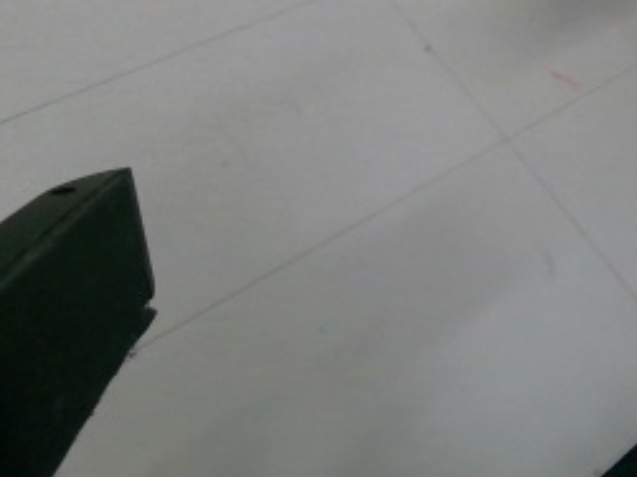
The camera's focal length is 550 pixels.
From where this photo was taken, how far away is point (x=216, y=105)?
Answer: 20.2 centimetres
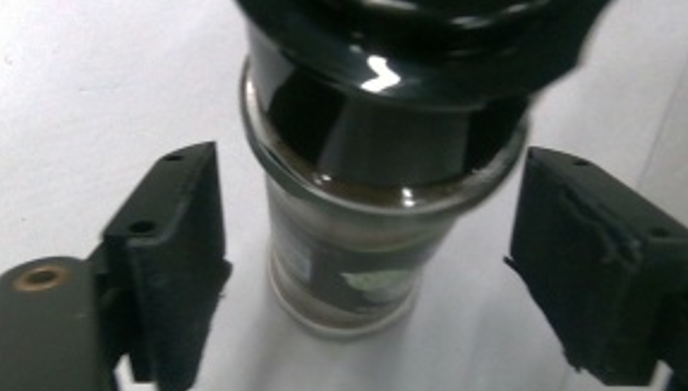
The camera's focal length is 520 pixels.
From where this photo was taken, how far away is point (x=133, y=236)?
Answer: 6.3 centimetres
